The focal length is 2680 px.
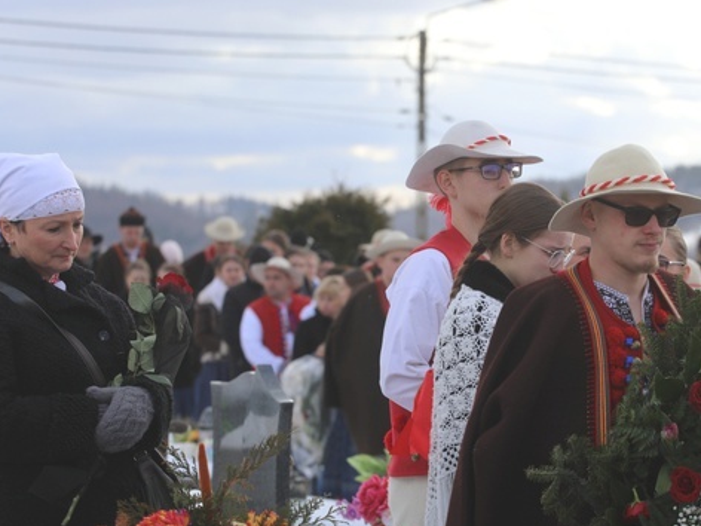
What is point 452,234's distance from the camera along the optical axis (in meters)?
10.4

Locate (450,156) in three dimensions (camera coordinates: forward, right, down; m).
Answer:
(10.43, 0.39, -0.41)

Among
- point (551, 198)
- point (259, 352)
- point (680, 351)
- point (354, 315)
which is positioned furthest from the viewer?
point (259, 352)

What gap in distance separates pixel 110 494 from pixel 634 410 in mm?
1676

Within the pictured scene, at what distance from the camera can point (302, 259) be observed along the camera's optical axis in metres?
28.3

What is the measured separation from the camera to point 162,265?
25783 millimetres

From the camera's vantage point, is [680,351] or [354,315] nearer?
[680,351]

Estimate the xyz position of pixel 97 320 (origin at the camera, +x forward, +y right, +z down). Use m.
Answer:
(8.60, -0.81, 0.18)

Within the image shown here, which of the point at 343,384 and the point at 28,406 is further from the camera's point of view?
the point at 343,384

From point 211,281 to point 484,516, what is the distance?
2186 centimetres

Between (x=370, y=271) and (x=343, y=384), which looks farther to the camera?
(x=370, y=271)

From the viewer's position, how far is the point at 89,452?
820 centimetres

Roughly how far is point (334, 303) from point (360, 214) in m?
31.3

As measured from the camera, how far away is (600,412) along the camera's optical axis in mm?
8117

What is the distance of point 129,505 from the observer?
835 cm

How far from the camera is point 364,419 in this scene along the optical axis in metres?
18.1

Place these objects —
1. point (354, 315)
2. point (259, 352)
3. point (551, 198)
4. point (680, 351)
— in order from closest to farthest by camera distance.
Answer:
point (680, 351) → point (551, 198) → point (354, 315) → point (259, 352)

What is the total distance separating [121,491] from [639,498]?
5.44ft

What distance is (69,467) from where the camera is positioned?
819 centimetres

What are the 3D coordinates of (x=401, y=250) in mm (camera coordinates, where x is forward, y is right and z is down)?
(18799, 360, -89)

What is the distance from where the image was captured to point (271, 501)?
39.9 feet

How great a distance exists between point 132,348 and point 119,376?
11 cm

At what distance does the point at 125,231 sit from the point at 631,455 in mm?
17385
